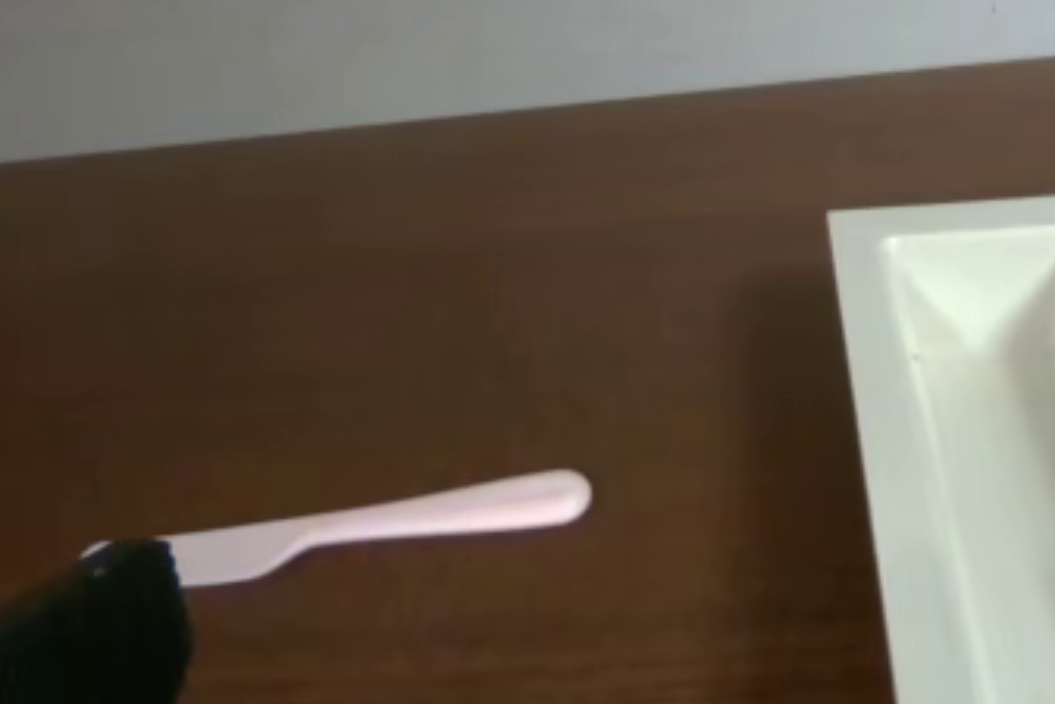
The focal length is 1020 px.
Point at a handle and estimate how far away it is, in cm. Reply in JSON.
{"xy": [527, 502], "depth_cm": 33.2}
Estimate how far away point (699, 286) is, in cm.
43.1
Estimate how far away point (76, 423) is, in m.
0.398
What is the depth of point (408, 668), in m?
0.285
